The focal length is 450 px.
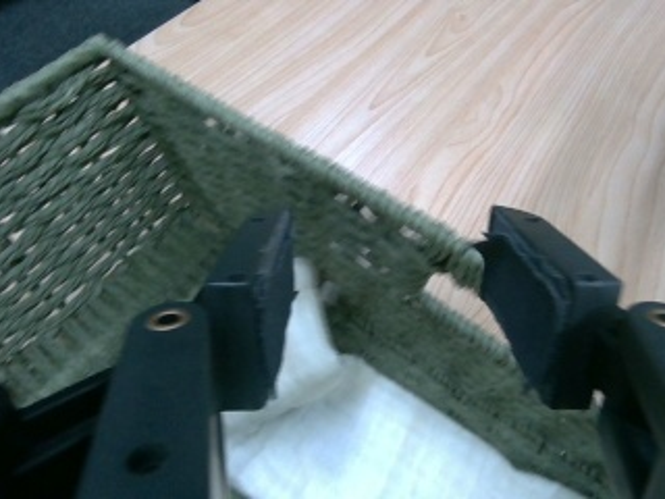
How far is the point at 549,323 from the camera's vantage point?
7.9 cm

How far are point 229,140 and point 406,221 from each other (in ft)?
0.240

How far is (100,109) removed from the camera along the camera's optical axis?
0.616ft

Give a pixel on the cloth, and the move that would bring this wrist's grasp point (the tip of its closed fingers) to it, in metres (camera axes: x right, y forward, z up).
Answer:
(333, 437), offset (-0.016, 0.097, -0.085)

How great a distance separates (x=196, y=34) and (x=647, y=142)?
0.349 m

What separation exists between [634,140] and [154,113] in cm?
31.4

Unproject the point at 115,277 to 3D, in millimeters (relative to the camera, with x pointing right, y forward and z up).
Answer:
(-117, 250, -15)

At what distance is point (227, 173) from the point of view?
0.192 m

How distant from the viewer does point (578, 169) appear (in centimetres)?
29.6

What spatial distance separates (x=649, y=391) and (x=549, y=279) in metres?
0.026

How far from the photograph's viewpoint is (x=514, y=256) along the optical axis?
9.2 cm

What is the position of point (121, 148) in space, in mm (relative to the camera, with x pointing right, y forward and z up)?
(-94, 207, 45)

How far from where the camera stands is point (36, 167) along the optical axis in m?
0.180

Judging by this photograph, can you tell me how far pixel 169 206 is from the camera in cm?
25.5

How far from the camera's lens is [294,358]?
7.08 inches

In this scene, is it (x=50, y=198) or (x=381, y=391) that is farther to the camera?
(x=381, y=391)

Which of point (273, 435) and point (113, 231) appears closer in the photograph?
point (273, 435)

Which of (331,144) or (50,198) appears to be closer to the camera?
(50,198)
